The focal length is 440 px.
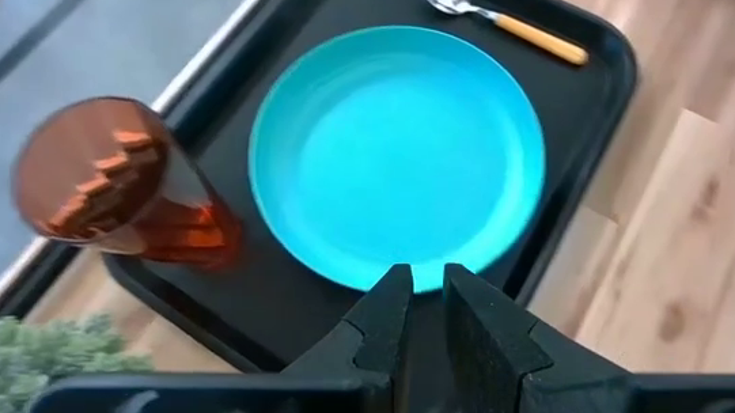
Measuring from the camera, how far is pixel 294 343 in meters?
0.365

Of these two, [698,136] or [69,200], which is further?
[698,136]

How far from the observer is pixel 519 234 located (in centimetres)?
35.3

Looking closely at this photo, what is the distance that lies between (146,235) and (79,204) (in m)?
0.058

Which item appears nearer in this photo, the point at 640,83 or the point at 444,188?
the point at 444,188

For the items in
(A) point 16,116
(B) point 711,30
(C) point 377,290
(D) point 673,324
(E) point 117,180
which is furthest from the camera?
(A) point 16,116

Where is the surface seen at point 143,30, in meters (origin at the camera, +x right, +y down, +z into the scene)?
(-0.799, -0.628, 1.609)

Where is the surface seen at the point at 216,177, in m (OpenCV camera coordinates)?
(-0.140, -0.027, 0.418)

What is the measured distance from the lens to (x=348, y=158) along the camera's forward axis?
413 millimetres

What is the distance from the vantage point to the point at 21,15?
1671mm

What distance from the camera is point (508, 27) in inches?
17.65

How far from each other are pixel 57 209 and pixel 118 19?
1.687 metres

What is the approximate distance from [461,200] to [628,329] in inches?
6.96

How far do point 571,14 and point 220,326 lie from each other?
446mm

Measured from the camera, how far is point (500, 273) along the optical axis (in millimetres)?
370

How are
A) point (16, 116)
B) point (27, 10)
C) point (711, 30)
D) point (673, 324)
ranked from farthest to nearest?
1. point (27, 10)
2. point (16, 116)
3. point (711, 30)
4. point (673, 324)

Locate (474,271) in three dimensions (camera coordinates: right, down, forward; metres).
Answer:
(0.086, 0.052, 0.349)

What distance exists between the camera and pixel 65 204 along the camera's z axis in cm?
27.5

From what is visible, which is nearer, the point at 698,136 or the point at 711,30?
the point at 698,136

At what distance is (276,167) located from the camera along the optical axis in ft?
1.312

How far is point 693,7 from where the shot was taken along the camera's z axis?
17.92 inches

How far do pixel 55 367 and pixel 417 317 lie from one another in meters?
0.246

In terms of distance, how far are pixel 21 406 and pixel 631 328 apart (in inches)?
16.54
